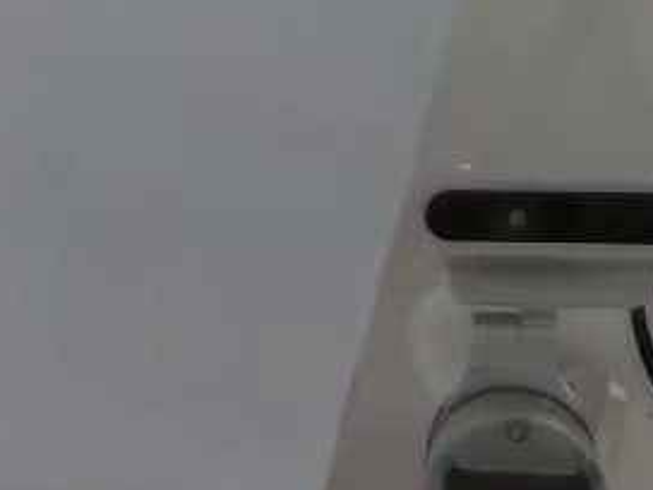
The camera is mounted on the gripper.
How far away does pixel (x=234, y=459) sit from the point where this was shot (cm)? 88.0
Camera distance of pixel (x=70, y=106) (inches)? 33.2
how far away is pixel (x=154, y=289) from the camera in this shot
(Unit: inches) 33.9
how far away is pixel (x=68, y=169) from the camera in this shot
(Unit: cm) 84.9
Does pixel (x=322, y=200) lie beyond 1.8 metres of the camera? no
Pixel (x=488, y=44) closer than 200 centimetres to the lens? yes
